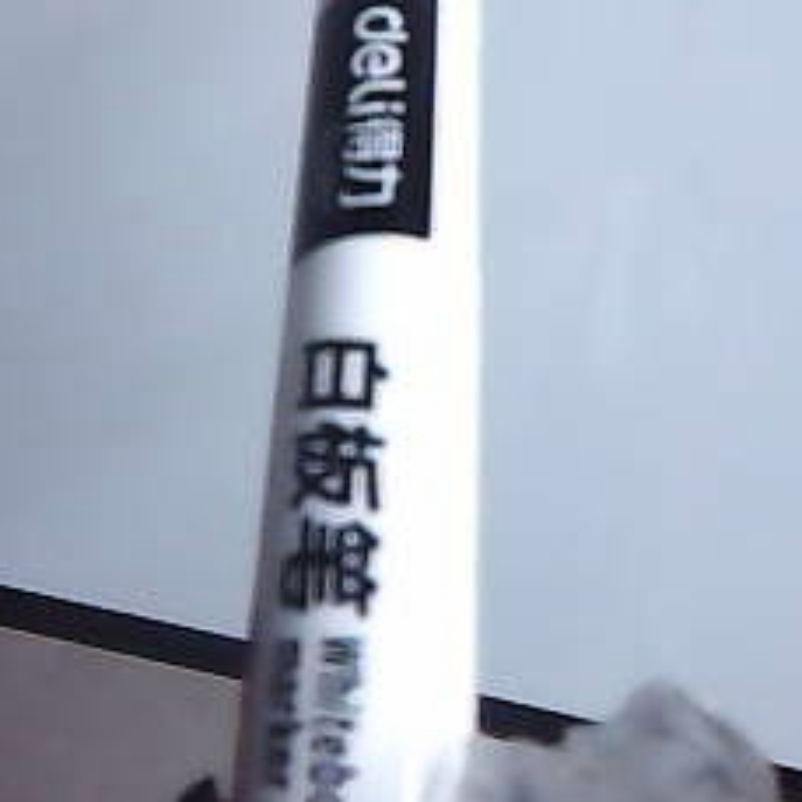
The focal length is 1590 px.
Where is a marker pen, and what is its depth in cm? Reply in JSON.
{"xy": [358, 719], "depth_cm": 8.9}
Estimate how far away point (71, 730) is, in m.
1.31
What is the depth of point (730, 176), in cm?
38.6
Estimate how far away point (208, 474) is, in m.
0.46
